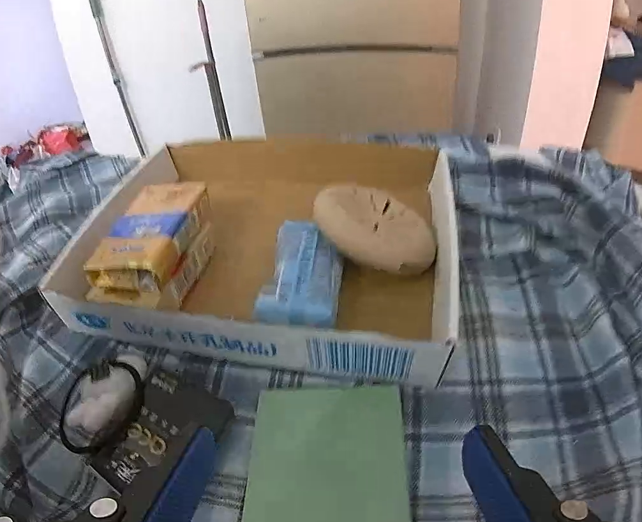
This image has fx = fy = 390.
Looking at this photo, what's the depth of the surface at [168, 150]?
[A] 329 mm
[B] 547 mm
[A]

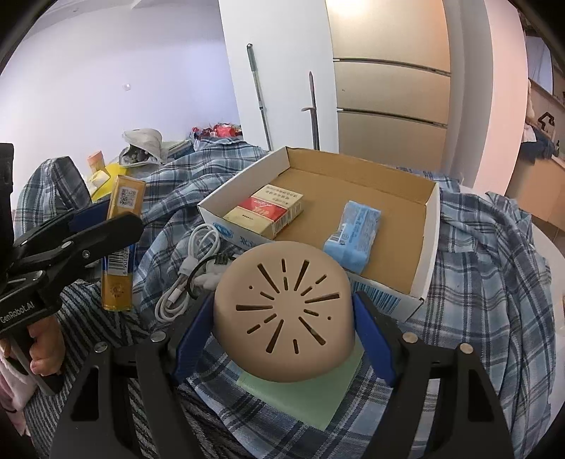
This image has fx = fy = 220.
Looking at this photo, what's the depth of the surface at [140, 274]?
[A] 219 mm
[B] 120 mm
[A]

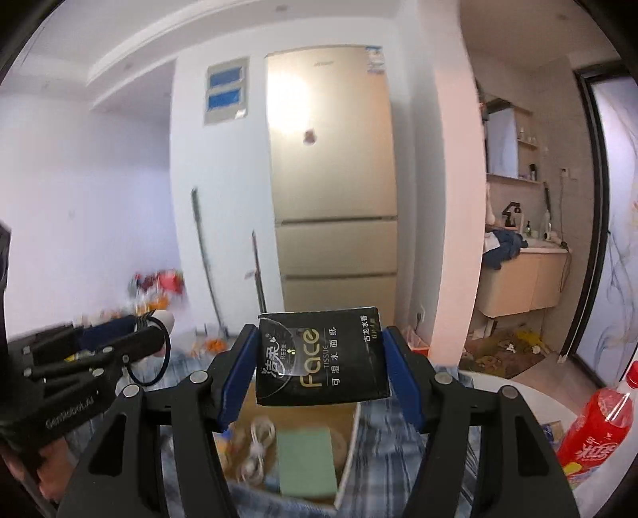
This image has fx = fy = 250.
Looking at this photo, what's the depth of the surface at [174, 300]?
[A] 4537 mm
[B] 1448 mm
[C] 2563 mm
[C]

